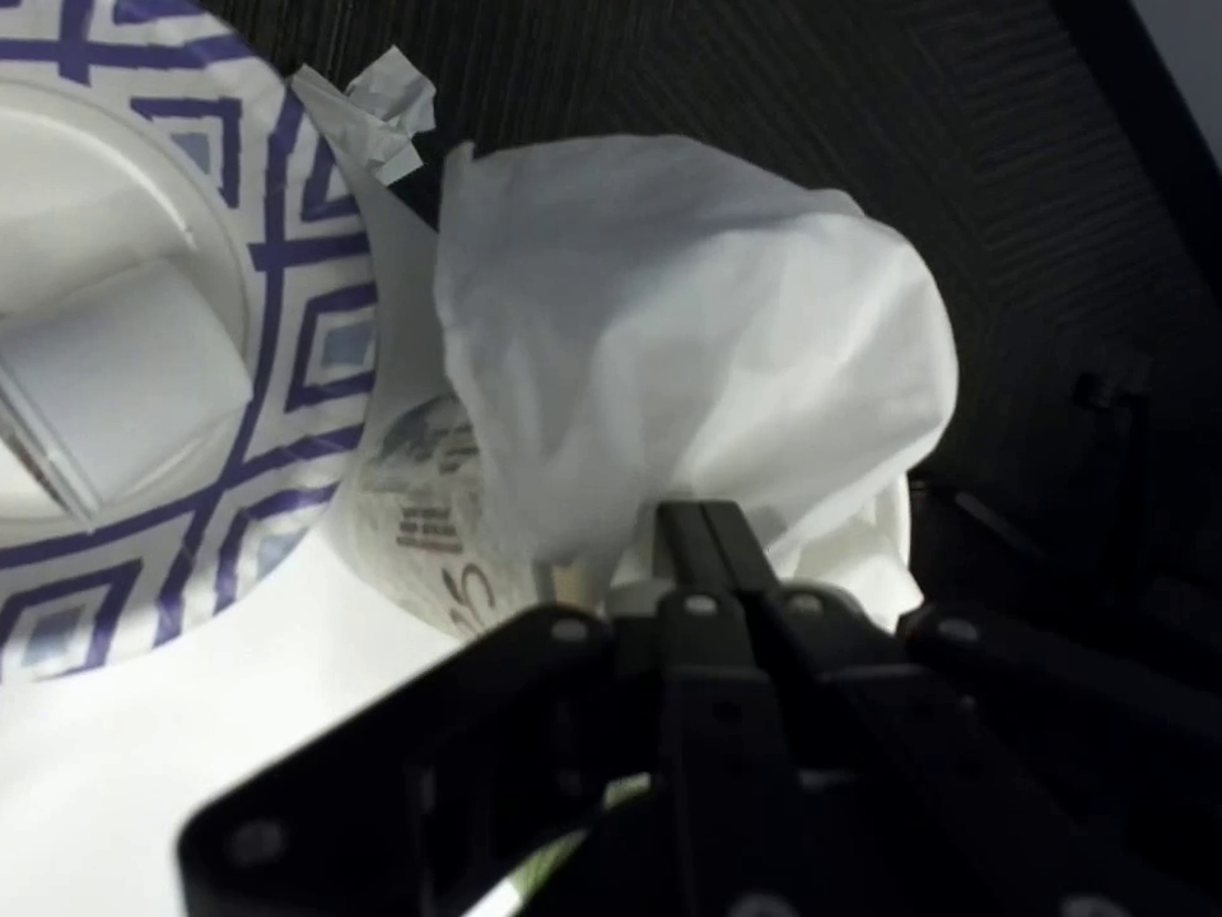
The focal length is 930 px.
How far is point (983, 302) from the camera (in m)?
1.39
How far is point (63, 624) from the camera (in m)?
0.20
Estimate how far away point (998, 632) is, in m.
0.12
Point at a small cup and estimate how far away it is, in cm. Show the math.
Position in the image: (102, 373)
Edge pixels: (6, 440), (198, 290)
Apparent span = sqrt((198 - 6)**2 + (440 - 290)**2) = 244 px
Physical span ~ 4.7 cm
Depth = focal length * physical span / apparent span = 930 * 4.7 / 244 = 17.9 cm
